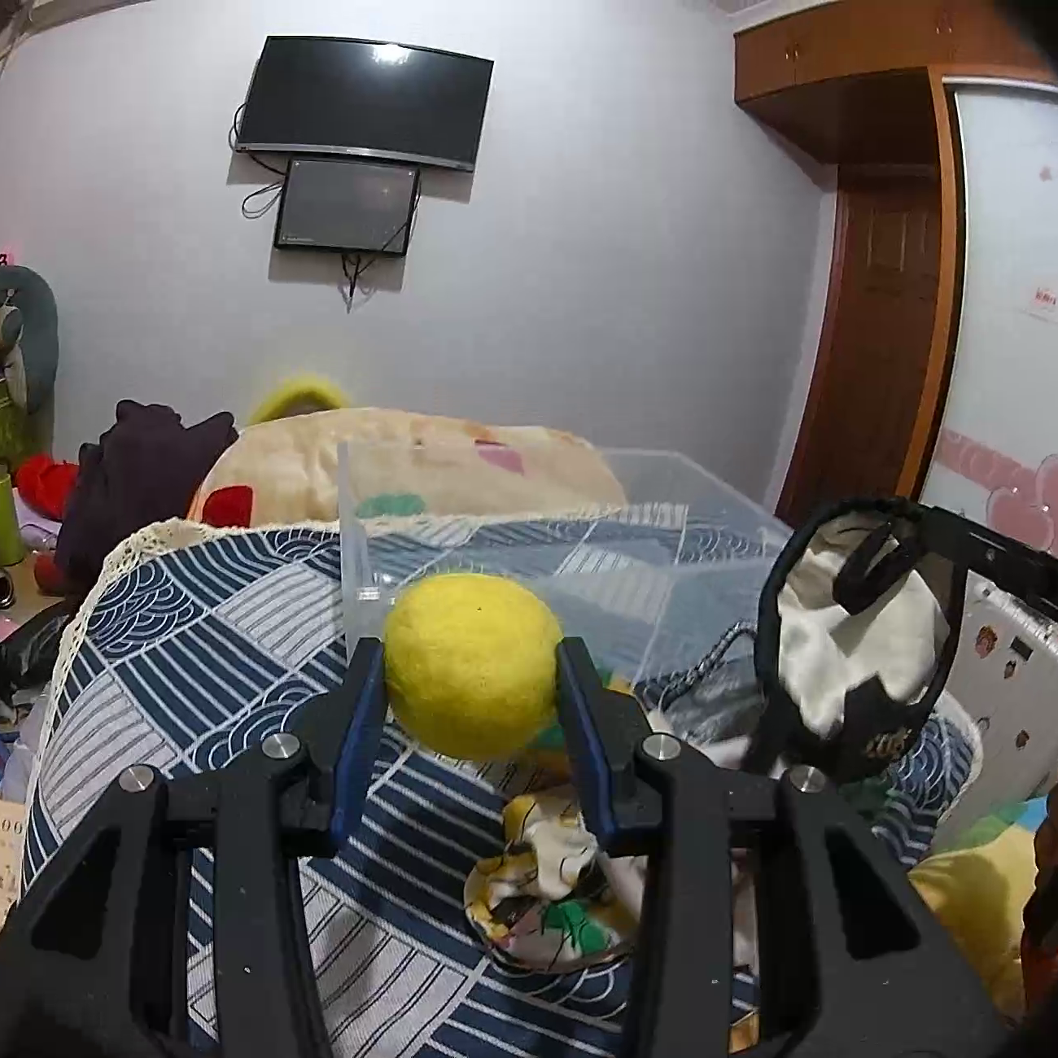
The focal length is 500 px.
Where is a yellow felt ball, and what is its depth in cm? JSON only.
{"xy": [470, 644], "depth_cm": 10.8}
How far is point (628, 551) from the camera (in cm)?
37.2
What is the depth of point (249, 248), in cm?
123.4
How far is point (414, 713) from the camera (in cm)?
10.8
